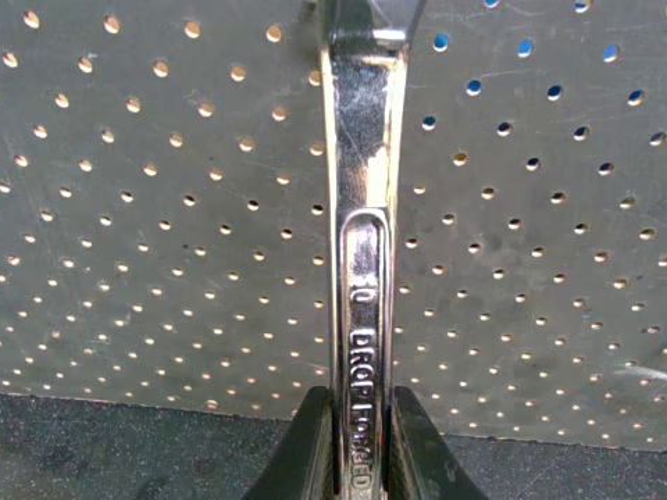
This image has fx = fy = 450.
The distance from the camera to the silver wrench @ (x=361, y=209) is 7 cm.
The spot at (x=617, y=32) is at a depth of 13 cm.
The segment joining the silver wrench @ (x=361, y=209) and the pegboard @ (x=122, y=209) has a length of 15 cm.
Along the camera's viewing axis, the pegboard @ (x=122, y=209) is 19 cm out.
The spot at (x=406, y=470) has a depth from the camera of 7 cm.
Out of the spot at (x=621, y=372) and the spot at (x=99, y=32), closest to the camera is the spot at (x=99, y=32).
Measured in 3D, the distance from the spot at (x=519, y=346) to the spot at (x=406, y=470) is 17 cm.
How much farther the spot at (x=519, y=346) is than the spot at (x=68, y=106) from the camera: 5 cm.
